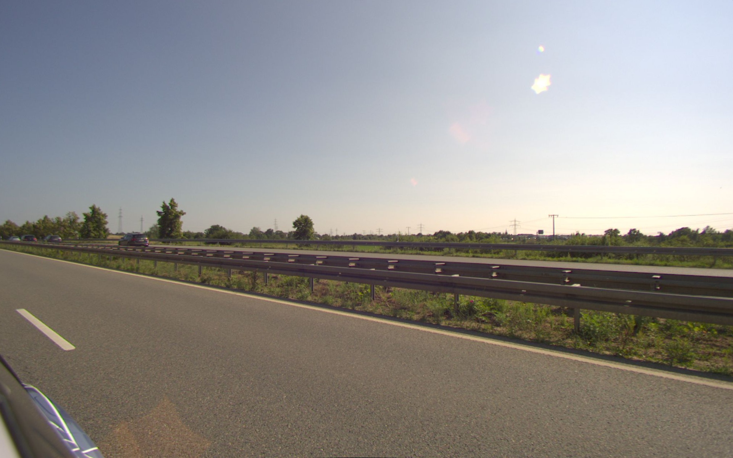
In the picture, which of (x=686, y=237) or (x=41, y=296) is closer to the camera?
(x=41, y=296)

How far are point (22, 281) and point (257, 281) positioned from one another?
25.7 feet

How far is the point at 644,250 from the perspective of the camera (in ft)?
55.5

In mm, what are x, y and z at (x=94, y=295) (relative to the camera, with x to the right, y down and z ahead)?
(-6641, 1638, 9501)

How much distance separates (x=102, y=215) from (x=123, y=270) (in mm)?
72776

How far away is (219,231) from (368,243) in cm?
2747

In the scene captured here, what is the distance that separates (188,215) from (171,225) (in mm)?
2813

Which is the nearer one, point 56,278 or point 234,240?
point 56,278

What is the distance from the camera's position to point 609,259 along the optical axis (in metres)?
18.0

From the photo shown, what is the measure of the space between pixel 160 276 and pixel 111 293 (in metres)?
4.30

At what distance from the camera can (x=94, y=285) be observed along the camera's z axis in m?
11.5

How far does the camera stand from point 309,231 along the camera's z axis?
3818cm

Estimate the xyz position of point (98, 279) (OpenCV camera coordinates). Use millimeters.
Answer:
(-8939, 1722, 12997)

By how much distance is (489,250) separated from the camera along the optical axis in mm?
21524

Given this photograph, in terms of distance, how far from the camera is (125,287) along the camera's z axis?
11.0 meters

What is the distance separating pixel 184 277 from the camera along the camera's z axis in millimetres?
13968

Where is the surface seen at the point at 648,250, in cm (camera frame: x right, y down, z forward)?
(1269, 98, 1682)

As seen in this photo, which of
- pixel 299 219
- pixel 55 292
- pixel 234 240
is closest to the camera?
pixel 55 292

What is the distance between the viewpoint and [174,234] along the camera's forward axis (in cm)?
5751

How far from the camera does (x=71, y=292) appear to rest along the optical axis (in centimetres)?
995

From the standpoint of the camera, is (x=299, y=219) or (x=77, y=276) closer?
(x=77, y=276)

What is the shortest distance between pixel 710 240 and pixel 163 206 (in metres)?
61.6

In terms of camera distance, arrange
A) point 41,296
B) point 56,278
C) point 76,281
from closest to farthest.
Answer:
point 41,296
point 76,281
point 56,278
